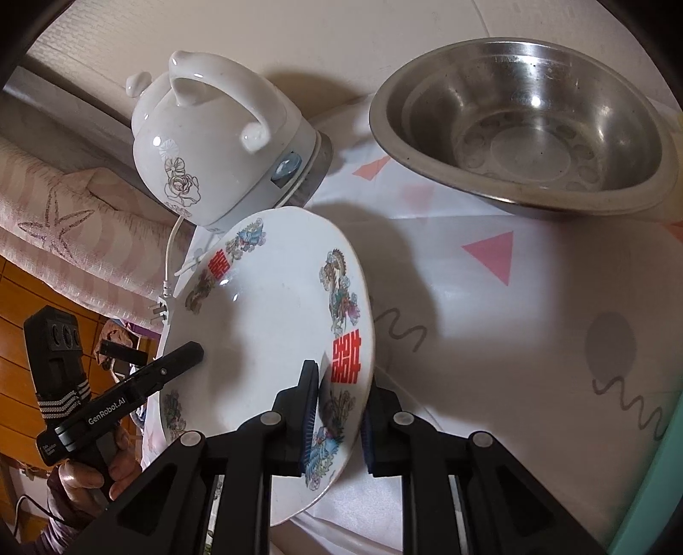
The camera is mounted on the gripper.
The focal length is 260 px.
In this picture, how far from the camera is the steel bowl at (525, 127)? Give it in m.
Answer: 0.116 m
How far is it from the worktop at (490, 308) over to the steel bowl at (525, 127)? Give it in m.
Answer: 0.137 m
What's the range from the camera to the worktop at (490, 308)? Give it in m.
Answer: 0.104 m
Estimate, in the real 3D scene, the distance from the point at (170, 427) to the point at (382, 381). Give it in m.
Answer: 0.158 m
